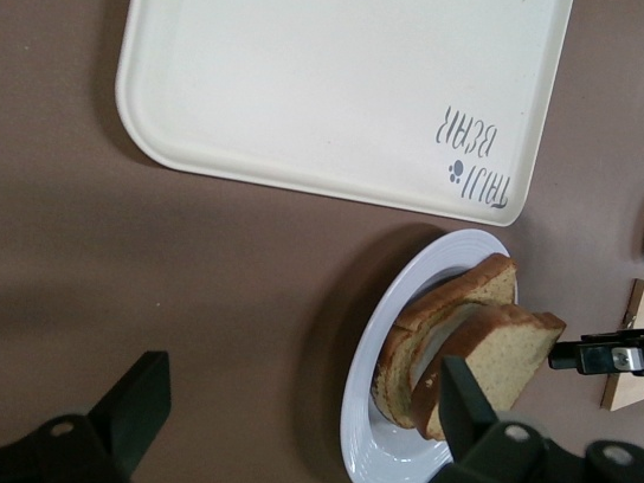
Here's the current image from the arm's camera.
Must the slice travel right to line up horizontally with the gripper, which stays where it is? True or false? False
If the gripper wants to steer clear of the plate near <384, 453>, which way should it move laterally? left
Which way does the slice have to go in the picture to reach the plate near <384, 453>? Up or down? down
